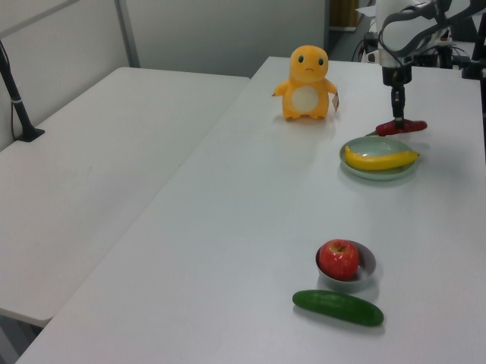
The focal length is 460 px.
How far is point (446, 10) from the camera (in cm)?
96.8
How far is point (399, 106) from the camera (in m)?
1.240
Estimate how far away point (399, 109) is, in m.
1.242
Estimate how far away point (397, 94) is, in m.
1.241
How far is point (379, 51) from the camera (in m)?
1.221
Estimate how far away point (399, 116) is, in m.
1.262
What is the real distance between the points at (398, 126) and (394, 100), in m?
0.093
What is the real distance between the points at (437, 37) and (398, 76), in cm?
14.1
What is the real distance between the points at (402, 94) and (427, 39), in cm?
19.4
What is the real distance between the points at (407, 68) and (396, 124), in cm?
16.0
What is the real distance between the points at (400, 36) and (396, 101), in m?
0.217
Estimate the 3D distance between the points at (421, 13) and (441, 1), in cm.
4.8
